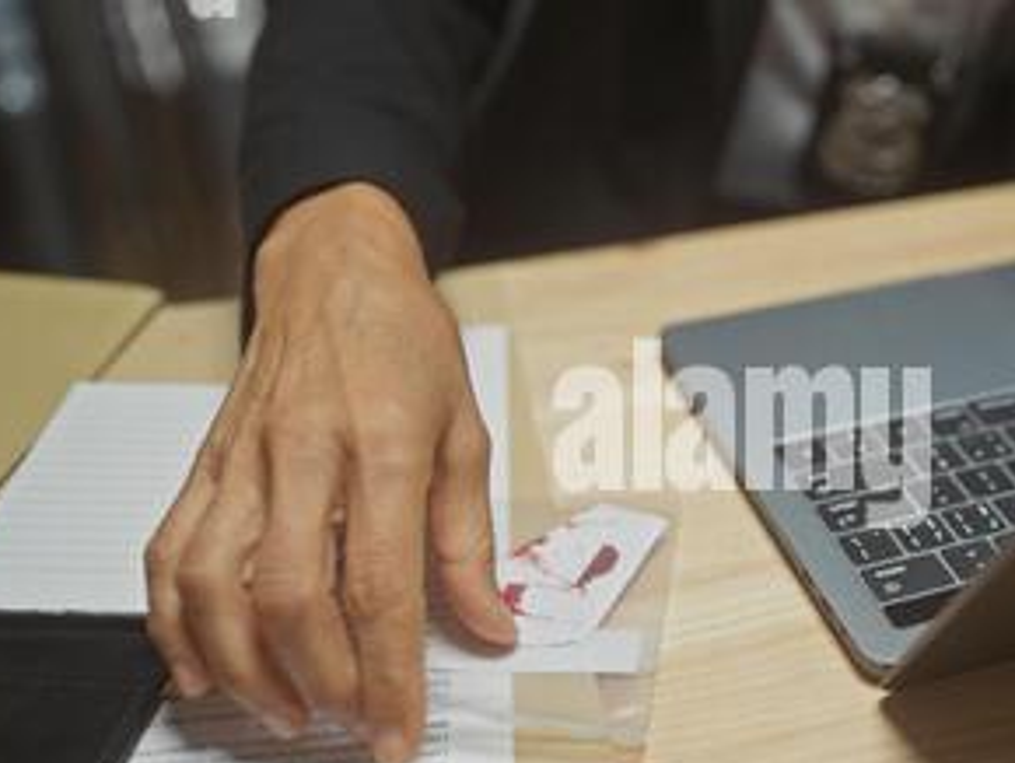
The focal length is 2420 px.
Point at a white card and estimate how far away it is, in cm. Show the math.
Position in the image: (575, 575)
Edge pixels: (519, 621), (656, 516)
Span in pixels = √((656 - 519)² + (621 - 516)²) = 173 px
Physical span ≈ 5.8 cm
Depth = focal length · physical span / span in pixels = 2420 · 5.8 / 173 = 81.1 cm
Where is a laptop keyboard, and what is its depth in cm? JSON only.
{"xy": [957, 481], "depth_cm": 83.7}
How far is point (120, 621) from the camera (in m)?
0.780
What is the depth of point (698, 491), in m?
0.862
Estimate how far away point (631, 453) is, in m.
0.878
